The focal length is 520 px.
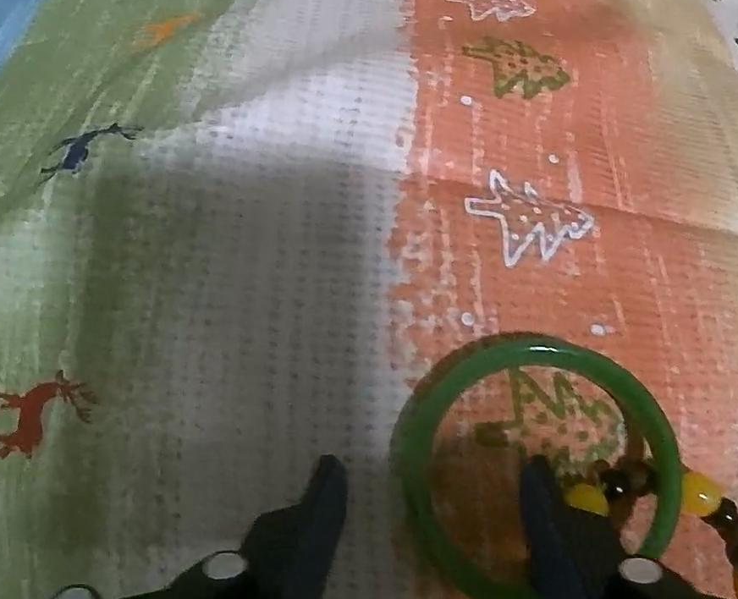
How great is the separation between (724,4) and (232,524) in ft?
1.408

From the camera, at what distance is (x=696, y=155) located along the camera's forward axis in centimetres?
18.3

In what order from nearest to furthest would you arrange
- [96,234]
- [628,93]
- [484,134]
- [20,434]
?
[20,434] < [96,234] < [484,134] < [628,93]

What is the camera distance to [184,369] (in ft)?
0.417

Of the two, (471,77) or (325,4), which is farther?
(325,4)

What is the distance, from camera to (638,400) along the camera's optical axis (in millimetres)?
129

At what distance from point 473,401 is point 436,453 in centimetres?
1.7

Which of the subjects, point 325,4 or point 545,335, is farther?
point 325,4

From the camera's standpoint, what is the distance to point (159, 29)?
0.186 m

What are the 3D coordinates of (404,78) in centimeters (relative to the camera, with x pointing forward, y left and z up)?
(16.9, -1.0, 7.7)

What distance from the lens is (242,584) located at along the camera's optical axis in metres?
0.073

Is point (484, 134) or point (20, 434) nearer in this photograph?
point (20, 434)

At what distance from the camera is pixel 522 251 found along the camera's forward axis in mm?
152

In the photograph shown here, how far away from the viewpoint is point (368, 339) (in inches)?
5.35

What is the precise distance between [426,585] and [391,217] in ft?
0.333

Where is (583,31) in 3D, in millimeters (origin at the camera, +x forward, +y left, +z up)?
(211, -98, 131)

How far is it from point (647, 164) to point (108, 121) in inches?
7.72

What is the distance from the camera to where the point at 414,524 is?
11.6cm

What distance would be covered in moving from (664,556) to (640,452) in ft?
0.105

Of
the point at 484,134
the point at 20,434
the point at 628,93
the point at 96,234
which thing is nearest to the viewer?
the point at 20,434

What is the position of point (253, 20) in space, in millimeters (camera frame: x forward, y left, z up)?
(189, 50, 114)

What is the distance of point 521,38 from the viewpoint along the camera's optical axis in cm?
19.6
